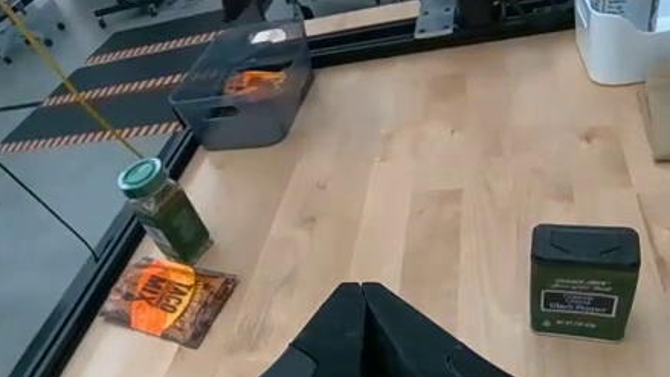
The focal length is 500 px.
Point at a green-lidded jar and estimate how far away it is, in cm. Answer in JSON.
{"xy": [165, 211], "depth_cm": 46.6}
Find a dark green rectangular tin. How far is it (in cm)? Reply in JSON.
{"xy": [583, 257], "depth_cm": 28.9}
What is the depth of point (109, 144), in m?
2.759
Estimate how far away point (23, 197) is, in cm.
261.7
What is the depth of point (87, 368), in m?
0.452
